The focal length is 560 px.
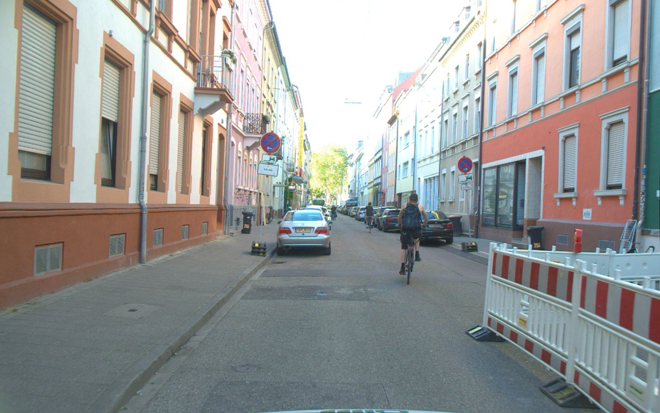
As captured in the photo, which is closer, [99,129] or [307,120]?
[99,129]

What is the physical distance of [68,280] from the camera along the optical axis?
8230 mm

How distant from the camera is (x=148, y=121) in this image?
11.9 meters

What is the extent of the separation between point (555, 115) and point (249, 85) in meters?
14.9

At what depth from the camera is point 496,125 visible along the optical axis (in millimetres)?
26097

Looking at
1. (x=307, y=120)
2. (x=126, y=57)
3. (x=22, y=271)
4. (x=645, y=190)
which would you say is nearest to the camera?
(x=22, y=271)

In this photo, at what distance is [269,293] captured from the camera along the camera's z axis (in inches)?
380

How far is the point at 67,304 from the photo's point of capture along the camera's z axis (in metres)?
7.28

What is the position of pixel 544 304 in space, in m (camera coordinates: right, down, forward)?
(2.04, 0.94, 5.43)

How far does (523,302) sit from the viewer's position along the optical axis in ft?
19.4

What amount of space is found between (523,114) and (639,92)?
27.9 ft

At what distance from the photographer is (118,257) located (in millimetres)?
10305

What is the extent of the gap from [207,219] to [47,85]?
34.5ft

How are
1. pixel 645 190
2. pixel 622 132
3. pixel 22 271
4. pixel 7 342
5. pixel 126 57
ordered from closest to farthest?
pixel 7 342, pixel 22 271, pixel 126 57, pixel 645 190, pixel 622 132

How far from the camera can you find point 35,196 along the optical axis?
734 cm

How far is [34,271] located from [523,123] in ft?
64.9

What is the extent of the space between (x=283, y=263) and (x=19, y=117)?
29.6 ft

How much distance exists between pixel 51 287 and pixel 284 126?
150ft

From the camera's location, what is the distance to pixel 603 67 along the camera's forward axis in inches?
645

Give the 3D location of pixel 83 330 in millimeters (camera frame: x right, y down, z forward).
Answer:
(-2685, 1290, 5920)

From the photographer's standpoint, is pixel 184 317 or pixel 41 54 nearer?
pixel 184 317

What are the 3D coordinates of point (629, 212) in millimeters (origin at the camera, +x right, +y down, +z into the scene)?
(7775, 227, 14674)

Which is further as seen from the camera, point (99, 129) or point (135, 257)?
point (135, 257)
